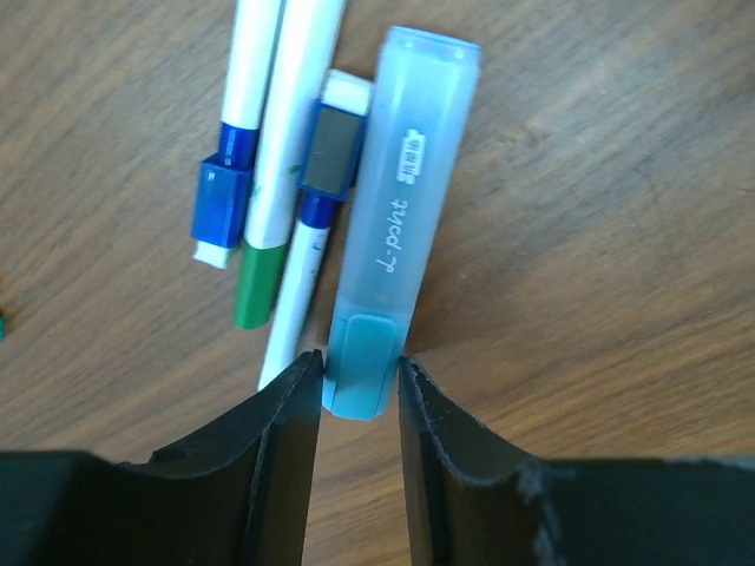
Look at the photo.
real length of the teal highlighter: 0.111 meters
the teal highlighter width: 0.023 meters
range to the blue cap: 0.121 meters
